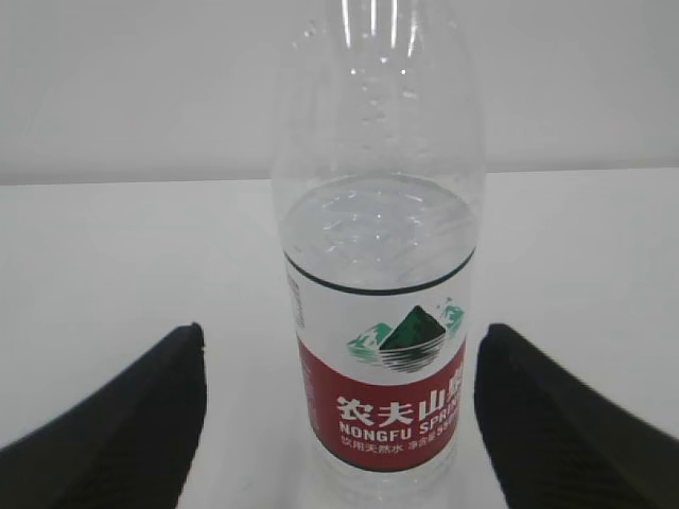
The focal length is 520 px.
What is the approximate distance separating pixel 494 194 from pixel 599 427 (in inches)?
13.54

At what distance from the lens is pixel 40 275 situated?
0.357 meters

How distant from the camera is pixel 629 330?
0.286 meters

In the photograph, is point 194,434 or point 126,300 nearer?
point 194,434

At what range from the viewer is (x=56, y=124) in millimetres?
436

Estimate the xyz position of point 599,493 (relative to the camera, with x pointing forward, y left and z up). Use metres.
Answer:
(0.070, -0.035, -0.035)

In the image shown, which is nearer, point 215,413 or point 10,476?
point 10,476

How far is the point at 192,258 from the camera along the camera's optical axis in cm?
36.3

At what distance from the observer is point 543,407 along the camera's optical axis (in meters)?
0.086

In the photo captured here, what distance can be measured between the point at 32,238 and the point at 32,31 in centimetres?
15.4

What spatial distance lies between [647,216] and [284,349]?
270 mm

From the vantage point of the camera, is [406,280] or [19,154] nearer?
[406,280]

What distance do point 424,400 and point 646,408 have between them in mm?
138

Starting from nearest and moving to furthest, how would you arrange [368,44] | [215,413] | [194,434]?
[194,434] → [215,413] → [368,44]

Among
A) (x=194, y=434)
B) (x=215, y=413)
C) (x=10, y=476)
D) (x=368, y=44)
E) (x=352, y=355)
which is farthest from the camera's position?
(x=368, y=44)

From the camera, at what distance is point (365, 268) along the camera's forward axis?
0.144m

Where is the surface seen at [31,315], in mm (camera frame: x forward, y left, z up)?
(325, 192, -50)

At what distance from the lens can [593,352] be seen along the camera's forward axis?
27.5cm

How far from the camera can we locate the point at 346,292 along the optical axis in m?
0.147

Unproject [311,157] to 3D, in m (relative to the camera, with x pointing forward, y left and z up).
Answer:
(0.444, 0.026, 0.067)

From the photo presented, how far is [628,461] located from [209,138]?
413 mm

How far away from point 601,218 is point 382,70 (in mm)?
192

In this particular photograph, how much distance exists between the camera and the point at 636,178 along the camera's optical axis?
1.348ft
